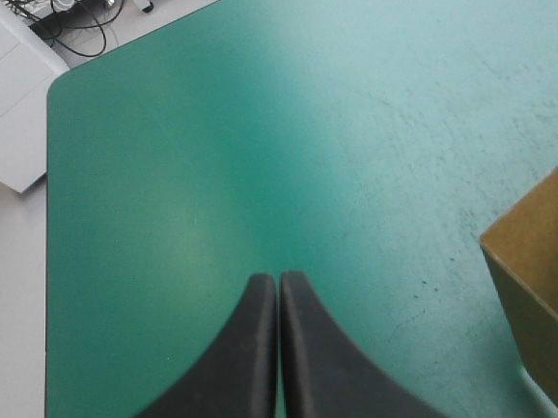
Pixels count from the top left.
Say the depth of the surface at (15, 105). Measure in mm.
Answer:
Roughly 1462 millimeters from the viewpoint.
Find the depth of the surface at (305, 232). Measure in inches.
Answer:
Roughly 17.8 inches.
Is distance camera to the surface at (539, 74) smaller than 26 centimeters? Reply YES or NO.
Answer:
NO
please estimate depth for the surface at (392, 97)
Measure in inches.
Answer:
It's about 19.0 inches away.
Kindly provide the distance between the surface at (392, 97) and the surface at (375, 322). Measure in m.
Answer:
Close to 0.226 meters.
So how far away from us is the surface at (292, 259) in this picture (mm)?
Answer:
Close to 444 millimeters.
